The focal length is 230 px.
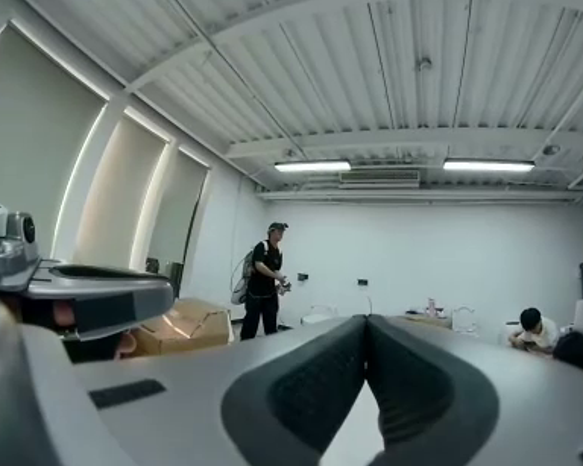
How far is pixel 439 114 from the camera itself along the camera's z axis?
191.7cm

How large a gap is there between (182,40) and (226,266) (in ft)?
11.546

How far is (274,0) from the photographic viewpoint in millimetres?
1267

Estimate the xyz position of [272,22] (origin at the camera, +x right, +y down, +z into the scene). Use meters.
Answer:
(-0.251, -1.471, 1.304)

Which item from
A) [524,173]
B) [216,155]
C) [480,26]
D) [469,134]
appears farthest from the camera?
[216,155]

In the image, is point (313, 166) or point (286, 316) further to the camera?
point (286, 316)

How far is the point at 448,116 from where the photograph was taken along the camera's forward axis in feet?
6.211

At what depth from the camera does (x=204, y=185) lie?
409.1 centimetres

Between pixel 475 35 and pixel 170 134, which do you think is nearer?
pixel 475 35

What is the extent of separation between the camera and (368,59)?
5.229 ft

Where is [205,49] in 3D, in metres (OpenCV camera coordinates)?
(-0.865, -1.537, 1.711)

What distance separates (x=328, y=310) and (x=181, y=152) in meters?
3.530

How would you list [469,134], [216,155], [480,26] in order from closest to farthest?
[480,26] < [469,134] < [216,155]

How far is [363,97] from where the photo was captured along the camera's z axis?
2.075 m

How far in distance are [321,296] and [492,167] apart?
352.1 cm

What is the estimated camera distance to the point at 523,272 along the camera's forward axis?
242.6 cm

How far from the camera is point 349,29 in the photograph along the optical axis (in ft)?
4.464

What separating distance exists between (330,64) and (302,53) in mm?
268

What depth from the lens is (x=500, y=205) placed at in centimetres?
278.6

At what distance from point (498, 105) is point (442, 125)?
694 mm

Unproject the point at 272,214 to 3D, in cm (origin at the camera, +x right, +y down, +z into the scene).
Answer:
(-41.8, -38.9, 513.2)

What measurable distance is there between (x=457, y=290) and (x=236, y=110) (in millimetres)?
4225

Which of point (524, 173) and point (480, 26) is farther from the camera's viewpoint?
point (524, 173)
